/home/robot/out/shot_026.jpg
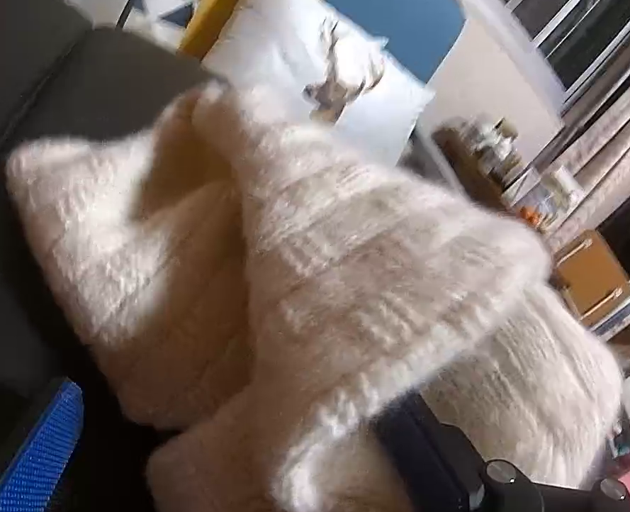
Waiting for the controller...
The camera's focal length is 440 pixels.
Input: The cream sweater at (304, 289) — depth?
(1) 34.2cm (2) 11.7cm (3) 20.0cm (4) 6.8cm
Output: 2
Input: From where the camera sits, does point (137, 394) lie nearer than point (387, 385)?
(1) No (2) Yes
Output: 1
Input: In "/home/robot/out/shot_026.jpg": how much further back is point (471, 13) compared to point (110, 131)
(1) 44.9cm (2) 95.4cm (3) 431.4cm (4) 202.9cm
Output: 2
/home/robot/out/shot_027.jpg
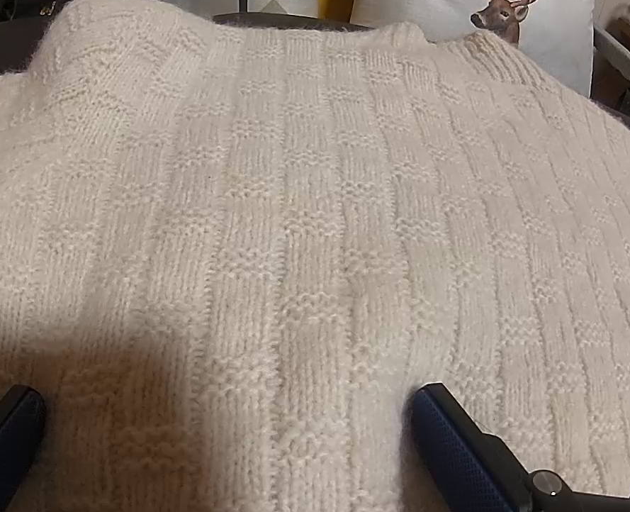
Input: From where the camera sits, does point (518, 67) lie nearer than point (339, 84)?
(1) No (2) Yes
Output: 1
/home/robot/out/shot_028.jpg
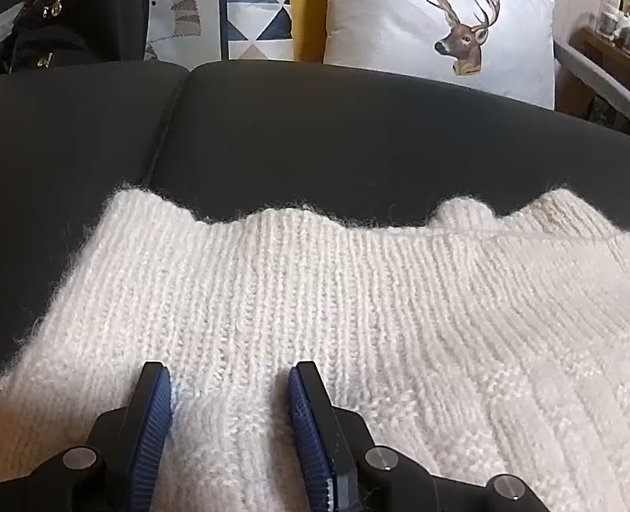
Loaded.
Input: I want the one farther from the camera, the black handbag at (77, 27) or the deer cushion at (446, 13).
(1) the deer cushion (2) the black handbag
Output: 1
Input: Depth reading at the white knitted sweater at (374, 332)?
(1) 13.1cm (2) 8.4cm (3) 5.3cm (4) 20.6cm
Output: 1
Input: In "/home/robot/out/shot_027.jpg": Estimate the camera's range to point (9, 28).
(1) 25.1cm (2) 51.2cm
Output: 1
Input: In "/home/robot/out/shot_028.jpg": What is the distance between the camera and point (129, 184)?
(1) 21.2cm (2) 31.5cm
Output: 1
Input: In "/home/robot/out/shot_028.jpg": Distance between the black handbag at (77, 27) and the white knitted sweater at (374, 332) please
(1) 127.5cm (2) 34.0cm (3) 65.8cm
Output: 3
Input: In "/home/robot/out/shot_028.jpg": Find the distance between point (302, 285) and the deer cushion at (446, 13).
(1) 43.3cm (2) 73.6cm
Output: 2
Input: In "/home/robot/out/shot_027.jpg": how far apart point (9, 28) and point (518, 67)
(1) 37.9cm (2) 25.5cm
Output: 1
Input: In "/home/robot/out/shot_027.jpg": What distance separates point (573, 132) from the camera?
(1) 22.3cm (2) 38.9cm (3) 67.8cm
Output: 1
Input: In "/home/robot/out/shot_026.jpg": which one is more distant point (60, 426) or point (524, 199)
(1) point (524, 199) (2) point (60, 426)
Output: 1
